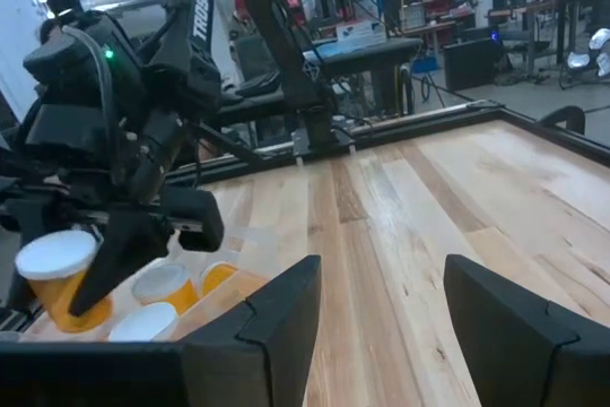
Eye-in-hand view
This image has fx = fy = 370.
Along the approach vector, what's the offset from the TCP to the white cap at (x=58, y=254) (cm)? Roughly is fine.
13 cm
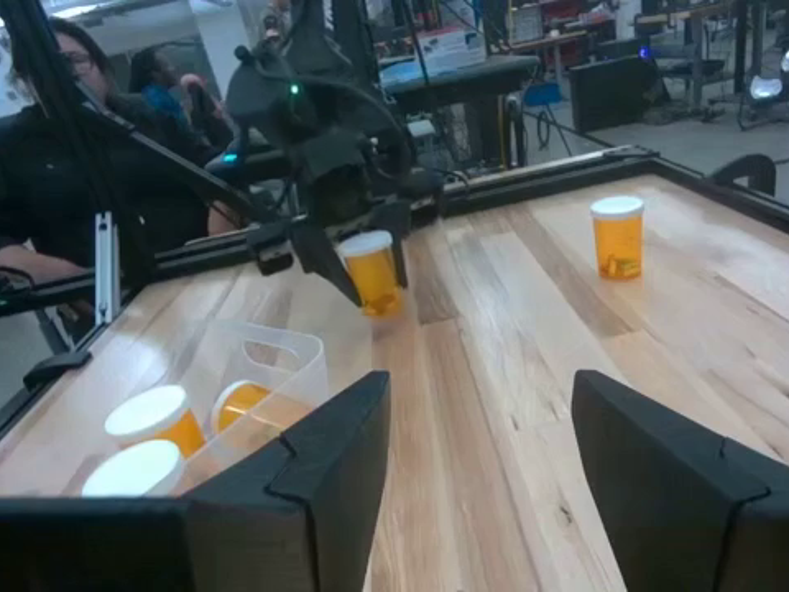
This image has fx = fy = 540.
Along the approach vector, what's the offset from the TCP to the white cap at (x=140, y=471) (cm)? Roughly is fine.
11 cm
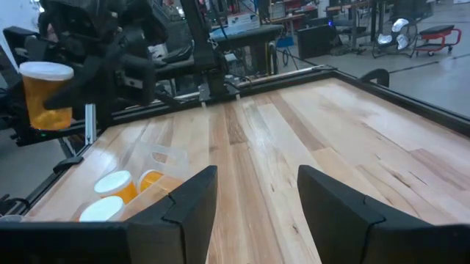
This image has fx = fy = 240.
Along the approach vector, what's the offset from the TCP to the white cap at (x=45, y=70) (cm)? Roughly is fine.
15 cm
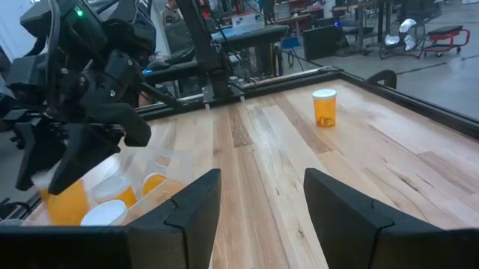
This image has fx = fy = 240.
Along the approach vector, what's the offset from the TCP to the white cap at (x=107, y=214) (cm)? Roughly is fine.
11 cm
